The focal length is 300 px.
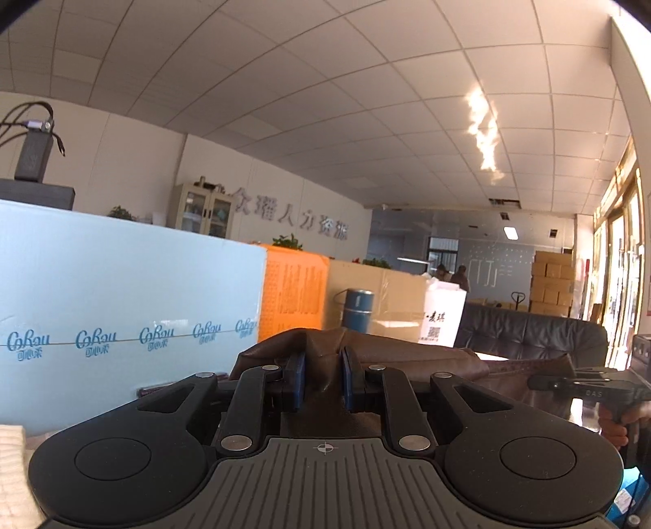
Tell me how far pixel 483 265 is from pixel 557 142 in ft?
11.459

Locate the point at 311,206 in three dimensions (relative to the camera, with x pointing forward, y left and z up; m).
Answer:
(5.401, 0.298, 1.352)

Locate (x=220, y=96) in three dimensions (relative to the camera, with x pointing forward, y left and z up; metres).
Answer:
(2.595, 1.115, 1.918)

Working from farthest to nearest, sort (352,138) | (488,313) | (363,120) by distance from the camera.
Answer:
1. (352,138)
2. (363,120)
3. (488,313)

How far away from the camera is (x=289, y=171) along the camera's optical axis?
4.911m

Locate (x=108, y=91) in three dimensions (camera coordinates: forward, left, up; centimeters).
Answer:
(218.6, 241.5, 208.7)

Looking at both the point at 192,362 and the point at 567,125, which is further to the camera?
the point at 567,125

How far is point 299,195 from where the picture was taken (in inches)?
203.44

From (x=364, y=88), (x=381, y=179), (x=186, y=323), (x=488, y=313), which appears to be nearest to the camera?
(x=186, y=323)

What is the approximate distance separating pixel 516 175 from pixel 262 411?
14.493 ft

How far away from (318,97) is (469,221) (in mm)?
4086

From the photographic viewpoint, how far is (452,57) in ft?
5.266

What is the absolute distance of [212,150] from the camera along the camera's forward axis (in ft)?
12.711

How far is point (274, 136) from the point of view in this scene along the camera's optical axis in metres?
3.599

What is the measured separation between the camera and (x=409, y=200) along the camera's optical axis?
5579 mm

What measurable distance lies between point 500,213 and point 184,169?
5.339 meters

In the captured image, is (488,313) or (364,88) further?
(364,88)

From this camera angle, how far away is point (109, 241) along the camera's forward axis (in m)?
0.263

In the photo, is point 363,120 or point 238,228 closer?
point 363,120

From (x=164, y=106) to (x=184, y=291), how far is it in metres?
3.550

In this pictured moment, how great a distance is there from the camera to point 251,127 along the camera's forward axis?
3386mm

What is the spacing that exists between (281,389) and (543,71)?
2.581 metres

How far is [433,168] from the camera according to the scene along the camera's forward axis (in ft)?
12.686
